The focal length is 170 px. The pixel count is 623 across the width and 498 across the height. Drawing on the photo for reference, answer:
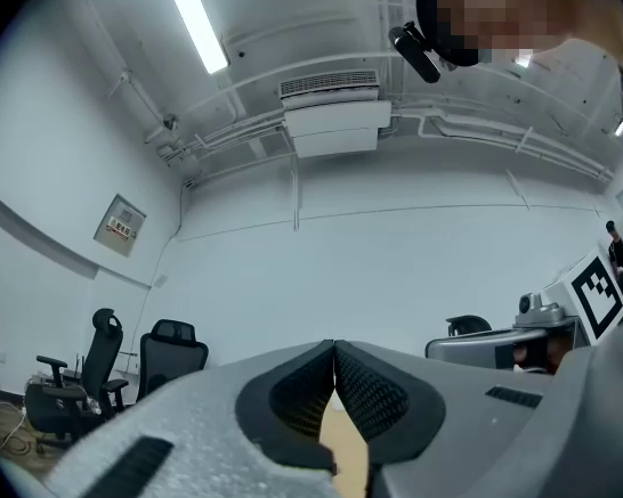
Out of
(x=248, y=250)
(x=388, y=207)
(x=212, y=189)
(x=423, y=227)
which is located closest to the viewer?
(x=423, y=227)

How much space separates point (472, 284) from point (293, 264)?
1.477m

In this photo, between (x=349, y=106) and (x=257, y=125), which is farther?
(x=257, y=125)

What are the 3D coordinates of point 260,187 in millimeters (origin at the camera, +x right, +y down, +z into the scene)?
(-613, -735, 1992)

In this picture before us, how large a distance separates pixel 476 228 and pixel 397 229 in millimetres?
780

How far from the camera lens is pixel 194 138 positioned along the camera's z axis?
179.9cm

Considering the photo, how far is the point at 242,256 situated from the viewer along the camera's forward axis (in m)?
1.621

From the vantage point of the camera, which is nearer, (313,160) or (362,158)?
(362,158)

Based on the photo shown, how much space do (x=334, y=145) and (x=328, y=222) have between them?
0.845 metres

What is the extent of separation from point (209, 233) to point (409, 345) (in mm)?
2247

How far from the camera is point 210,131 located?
1.851 meters

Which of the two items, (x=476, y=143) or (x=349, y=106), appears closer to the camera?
(x=349, y=106)

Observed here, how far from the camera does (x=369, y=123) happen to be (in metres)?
1.378

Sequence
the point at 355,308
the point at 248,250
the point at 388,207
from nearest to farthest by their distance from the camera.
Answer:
the point at 355,308
the point at 388,207
the point at 248,250

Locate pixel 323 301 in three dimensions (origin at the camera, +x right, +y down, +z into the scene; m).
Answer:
(0.086, 0.394, 1.253)

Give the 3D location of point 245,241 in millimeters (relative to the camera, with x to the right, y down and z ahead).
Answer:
(-658, -82, 1697)

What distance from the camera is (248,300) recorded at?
1412mm

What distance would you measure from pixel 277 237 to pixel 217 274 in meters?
0.712

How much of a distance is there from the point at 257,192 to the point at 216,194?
0.703m

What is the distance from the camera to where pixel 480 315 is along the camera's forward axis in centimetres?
87.8

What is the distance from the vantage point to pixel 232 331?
1.328m

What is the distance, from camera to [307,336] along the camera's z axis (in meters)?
1.167

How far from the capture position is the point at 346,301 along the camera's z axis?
1.211 metres
